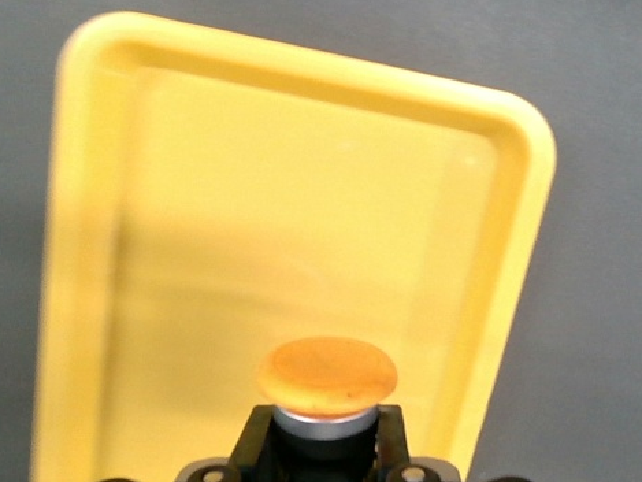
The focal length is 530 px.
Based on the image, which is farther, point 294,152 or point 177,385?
point 177,385

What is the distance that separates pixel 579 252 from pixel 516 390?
0.321 ft

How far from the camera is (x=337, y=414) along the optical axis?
13.1 cm

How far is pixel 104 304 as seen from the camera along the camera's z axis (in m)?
0.334

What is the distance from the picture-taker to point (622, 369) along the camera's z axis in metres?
0.328

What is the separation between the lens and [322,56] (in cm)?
27.9

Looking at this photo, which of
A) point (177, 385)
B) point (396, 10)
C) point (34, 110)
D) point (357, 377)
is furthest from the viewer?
point (177, 385)

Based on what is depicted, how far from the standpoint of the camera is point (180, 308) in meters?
0.335

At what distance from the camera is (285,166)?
31.4cm

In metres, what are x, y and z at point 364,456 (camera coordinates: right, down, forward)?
(0.012, 0.058, 0.140)

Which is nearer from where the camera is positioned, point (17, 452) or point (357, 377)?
point (357, 377)

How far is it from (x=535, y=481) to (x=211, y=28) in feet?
1.162

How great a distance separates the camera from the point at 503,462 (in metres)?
0.346

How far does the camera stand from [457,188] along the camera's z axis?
1.018ft

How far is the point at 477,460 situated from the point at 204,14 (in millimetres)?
326

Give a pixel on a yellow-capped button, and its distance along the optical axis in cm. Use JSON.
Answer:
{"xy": [326, 379], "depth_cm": 13.6}

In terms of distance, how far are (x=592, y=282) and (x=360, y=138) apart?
0.168 meters

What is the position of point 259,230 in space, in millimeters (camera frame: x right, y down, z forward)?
(-37, -6, 322)
